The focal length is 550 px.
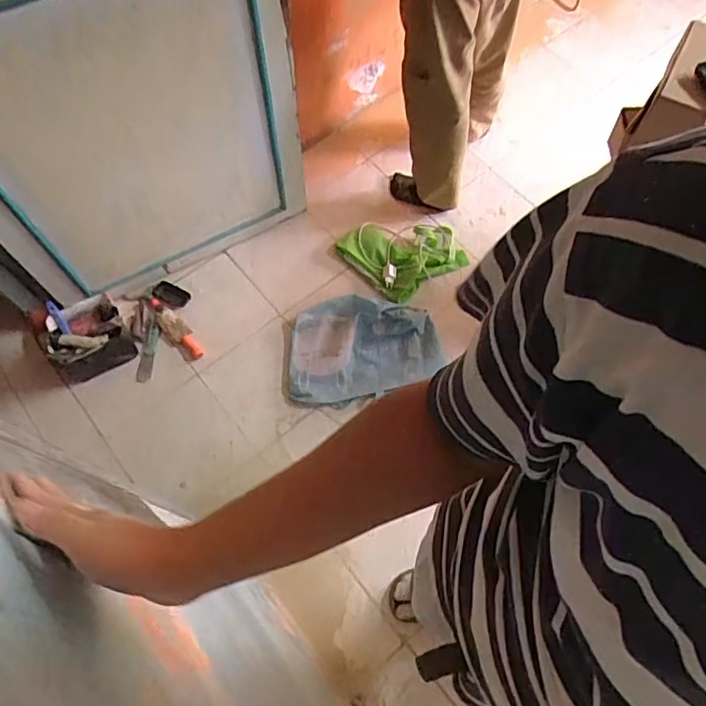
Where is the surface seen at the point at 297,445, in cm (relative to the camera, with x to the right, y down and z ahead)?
(-15.0, 24.9, 149.3)

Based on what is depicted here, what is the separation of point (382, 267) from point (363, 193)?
28.5 centimetres

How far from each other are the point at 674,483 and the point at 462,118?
1.550 meters

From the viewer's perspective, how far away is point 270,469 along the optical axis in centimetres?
147.3

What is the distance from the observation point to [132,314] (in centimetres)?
167.8

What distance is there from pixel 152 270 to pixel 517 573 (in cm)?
158.0

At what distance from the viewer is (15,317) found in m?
1.578

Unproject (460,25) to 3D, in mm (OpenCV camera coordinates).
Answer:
(255, -779, 1311)

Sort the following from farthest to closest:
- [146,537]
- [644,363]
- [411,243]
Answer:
[411,243]
[146,537]
[644,363]

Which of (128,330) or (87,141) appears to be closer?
(87,141)

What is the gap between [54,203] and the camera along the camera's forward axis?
1.443 metres

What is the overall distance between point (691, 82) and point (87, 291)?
61.79 inches

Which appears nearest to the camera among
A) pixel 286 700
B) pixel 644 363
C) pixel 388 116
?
pixel 644 363

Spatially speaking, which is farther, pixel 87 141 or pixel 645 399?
pixel 87 141

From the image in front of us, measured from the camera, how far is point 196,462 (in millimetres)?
1514

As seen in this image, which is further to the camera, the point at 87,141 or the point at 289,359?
the point at 289,359

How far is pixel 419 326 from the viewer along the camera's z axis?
1.622 meters

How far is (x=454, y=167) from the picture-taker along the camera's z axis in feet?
5.650

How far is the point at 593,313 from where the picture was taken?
0.213 metres

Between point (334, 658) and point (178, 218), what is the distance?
124.7cm

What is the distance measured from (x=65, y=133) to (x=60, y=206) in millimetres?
230

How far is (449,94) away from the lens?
4.666 ft

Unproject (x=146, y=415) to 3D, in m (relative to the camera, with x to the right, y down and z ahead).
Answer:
(-0.577, 0.173, 1.559)
